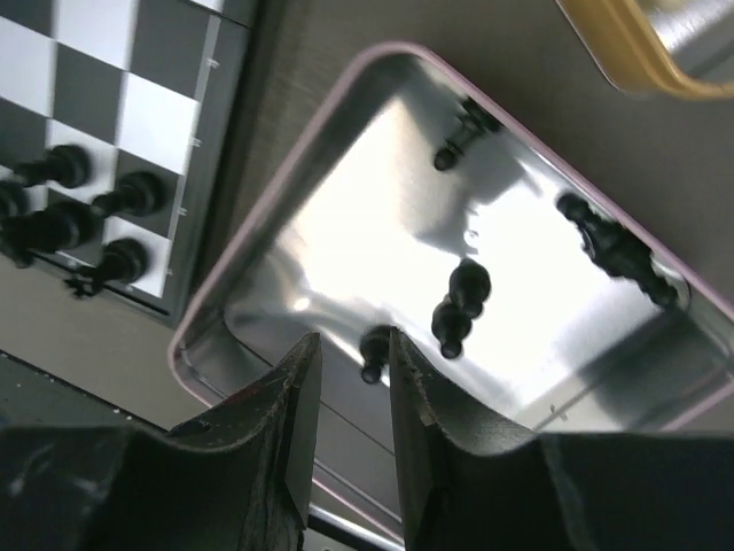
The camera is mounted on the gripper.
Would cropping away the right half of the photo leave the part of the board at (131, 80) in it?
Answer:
yes
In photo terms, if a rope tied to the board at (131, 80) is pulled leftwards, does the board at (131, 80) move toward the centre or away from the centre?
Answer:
away from the centre
